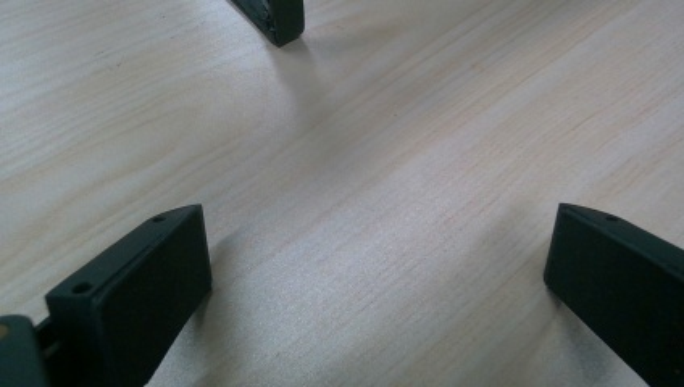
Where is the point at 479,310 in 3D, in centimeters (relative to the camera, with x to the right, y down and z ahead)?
(4.6, 3.9, 11.6)

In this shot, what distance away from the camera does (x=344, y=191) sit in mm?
135

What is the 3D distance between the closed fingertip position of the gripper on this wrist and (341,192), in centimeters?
2.5

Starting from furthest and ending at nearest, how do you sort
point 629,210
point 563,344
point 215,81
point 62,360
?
point 215,81 → point 629,210 → point 563,344 → point 62,360

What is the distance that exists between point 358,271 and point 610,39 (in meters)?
0.176

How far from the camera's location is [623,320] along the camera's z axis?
73 mm

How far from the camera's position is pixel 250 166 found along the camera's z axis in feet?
0.454

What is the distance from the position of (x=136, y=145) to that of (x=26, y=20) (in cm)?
10.3

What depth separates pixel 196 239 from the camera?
0.281 feet

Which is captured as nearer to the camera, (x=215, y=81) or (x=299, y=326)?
(x=299, y=326)

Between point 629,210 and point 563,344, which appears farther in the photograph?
point 629,210

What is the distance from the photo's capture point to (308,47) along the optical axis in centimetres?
16.9

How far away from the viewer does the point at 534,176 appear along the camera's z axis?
0.457 feet

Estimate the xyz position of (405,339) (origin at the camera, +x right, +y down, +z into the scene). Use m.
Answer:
(0.020, 0.047, 0.112)

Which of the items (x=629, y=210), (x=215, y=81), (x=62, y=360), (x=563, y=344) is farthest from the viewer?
(x=215, y=81)

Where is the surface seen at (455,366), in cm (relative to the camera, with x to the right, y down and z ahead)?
(3.5, 5.4, 10.9)

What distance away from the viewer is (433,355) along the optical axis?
110 millimetres

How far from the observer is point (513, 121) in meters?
0.151

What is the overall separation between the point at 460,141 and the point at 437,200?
3.1 cm

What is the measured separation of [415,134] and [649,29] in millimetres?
145

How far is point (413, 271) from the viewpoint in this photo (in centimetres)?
12.2

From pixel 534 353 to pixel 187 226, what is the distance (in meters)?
0.111

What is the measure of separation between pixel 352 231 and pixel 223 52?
10.8cm

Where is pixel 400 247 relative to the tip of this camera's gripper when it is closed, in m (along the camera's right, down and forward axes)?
(0.011, 0.012, 0.012)

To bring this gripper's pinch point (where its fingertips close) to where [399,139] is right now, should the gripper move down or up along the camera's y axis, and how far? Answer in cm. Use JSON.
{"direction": "up", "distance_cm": 3.0}

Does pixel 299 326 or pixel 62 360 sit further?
pixel 299 326

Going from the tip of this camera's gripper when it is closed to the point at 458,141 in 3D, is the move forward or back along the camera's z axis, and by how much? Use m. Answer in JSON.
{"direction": "forward", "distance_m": 0.033}
